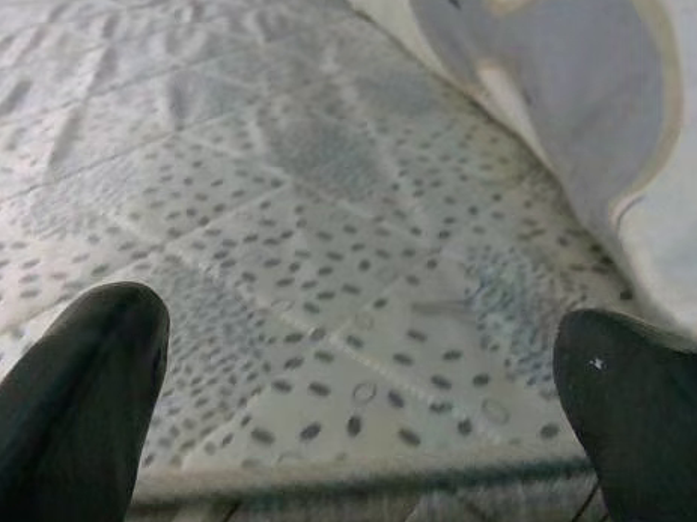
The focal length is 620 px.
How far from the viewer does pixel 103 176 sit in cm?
35.2

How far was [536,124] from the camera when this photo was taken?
34.2 centimetres

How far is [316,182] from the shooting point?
0.362 m

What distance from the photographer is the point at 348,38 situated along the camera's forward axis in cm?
60.2

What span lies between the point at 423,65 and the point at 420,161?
18.2 centimetres

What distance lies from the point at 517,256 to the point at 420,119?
6.85 inches

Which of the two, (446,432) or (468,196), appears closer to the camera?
(446,432)

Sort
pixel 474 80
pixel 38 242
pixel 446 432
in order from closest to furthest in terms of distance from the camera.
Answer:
pixel 446 432 → pixel 38 242 → pixel 474 80

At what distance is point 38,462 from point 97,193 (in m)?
0.303

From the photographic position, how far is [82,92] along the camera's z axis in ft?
1.492

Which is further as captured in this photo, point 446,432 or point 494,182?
point 494,182

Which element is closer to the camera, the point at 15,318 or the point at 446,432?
the point at 446,432

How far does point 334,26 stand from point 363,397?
497 millimetres

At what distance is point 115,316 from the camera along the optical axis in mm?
83

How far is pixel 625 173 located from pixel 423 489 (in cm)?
15.1

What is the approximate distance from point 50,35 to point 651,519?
2.059 feet

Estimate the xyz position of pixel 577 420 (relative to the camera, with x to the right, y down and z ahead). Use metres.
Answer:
(0.036, 0.025, 0.097)

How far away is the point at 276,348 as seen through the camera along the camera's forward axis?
247 mm

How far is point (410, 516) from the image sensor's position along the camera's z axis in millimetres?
203

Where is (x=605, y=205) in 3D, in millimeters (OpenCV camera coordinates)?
(107, -23, 260)

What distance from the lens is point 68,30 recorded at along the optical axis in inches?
22.64

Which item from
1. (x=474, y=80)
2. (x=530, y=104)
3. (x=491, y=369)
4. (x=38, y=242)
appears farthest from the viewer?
(x=474, y=80)

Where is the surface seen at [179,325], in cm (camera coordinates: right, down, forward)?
(-7.0, 2.7, 25.3)
